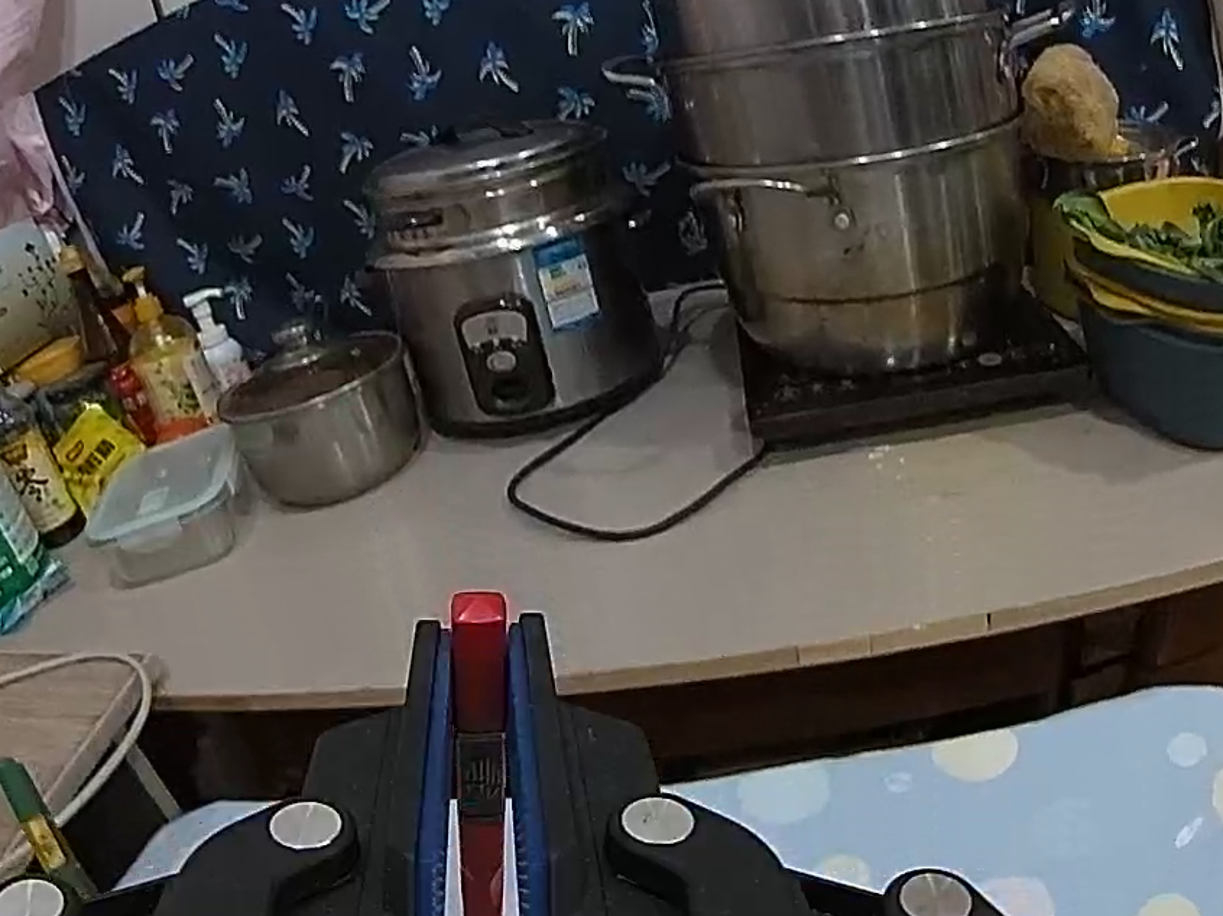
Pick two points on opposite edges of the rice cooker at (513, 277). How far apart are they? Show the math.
Actual size ≈ 21.8 cm
Opposite edges: (391, 299), (630, 258)
Size in the image = √((630 − 391)² + (299 − 258)²) = 242 px
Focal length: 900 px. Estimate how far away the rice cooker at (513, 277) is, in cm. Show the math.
Distance from the camera = focal length × actual size / size in the image = 900 × 21.8 / 242 = 81.1 cm
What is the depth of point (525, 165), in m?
0.731
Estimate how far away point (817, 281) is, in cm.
61.1
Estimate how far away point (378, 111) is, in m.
0.990
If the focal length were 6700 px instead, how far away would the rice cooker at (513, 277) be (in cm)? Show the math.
Distance from the camera = focal length × actual size / size in the image = 6700 × 21.8 / 242 = 603.6 cm
